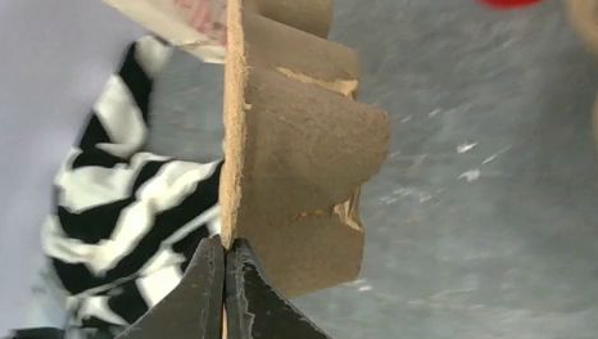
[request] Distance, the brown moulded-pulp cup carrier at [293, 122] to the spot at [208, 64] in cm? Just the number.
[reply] 62
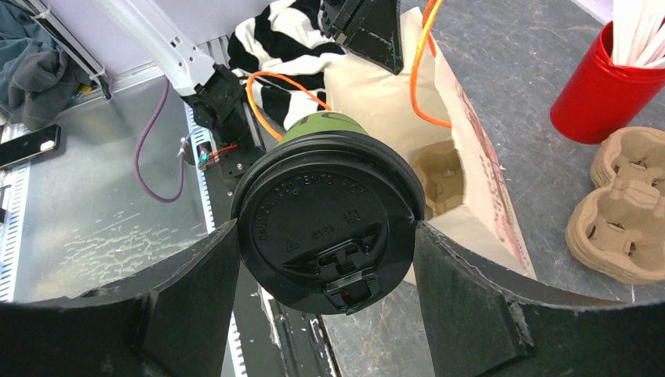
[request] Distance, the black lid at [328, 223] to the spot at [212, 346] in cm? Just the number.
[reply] 6
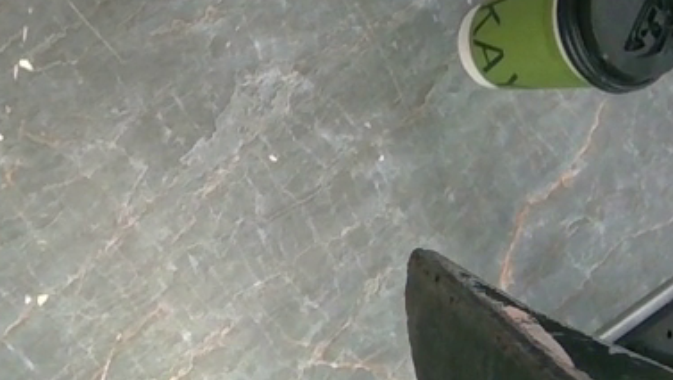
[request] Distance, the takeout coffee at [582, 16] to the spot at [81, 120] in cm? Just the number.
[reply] 28
